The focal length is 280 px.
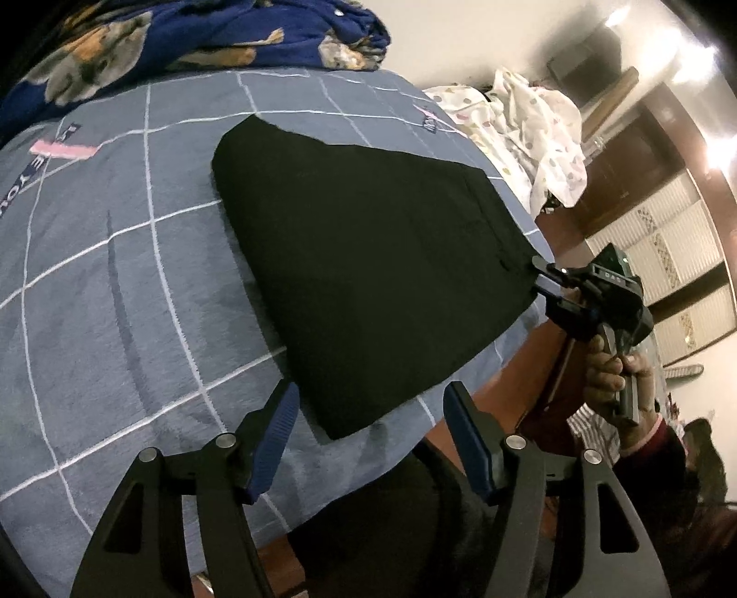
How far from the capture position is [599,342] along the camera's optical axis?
0.237 m

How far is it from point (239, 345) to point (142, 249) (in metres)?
0.098

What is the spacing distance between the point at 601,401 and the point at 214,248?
1.272ft

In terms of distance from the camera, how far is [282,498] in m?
0.129

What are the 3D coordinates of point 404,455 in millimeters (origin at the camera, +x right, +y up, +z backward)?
(24, -101, -178)

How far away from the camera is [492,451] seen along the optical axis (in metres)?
0.069

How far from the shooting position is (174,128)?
0.179 metres

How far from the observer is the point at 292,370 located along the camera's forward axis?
0.161m

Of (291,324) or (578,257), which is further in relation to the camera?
(578,257)

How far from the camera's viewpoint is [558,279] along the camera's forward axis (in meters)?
0.256

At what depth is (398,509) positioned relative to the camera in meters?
0.171

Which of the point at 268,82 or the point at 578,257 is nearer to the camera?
the point at 268,82

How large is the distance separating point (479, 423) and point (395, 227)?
16.6 centimetres

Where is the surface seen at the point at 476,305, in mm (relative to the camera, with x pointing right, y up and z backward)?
(90, 5, -230)

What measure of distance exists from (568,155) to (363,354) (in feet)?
3.611

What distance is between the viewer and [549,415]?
83.0 cm

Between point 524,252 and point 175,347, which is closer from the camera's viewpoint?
point 175,347
